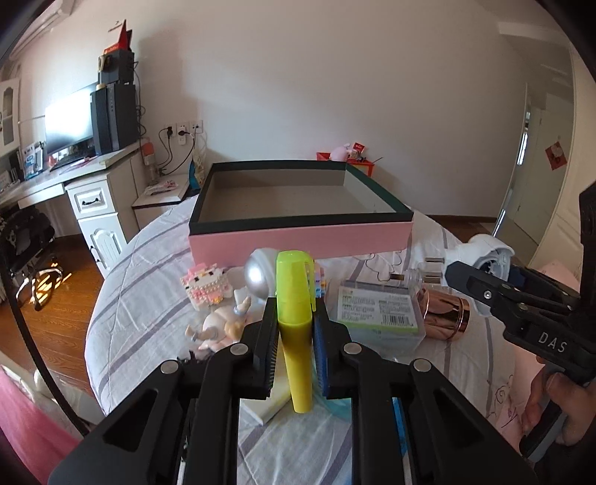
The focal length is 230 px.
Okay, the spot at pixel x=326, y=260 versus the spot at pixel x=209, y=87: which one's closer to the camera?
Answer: spot at pixel x=326, y=260
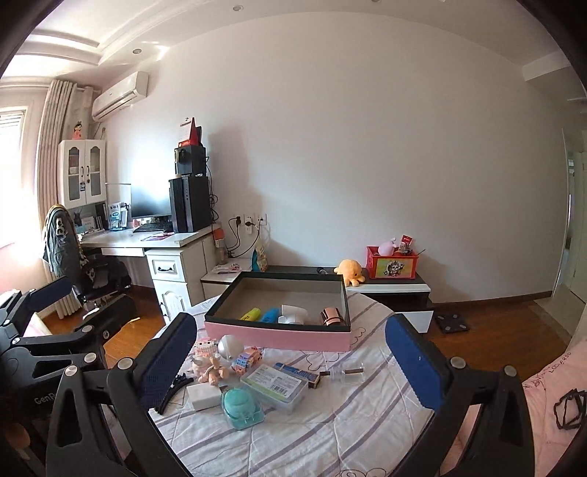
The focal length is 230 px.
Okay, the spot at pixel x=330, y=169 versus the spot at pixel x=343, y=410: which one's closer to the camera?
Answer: spot at pixel x=343, y=410
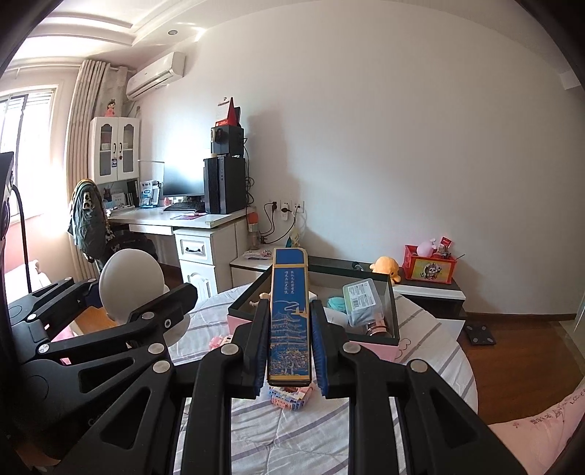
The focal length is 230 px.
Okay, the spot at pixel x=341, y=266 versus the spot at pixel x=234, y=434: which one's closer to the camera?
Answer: spot at pixel x=234, y=434
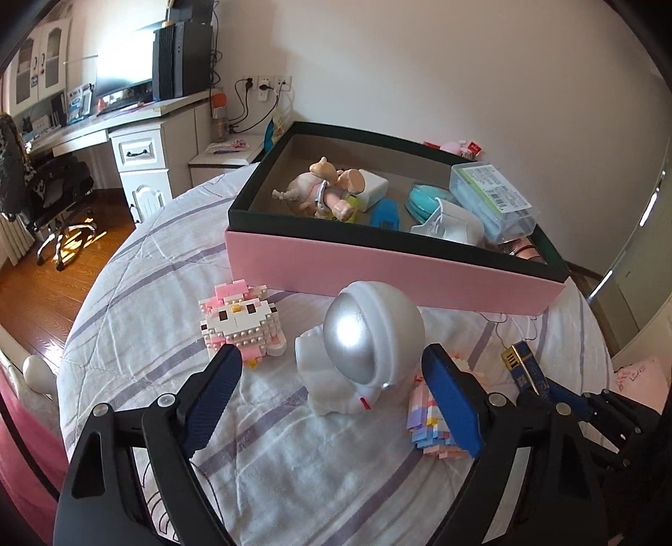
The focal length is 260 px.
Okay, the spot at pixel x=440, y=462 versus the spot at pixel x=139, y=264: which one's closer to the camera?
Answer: spot at pixel x=440, y=462
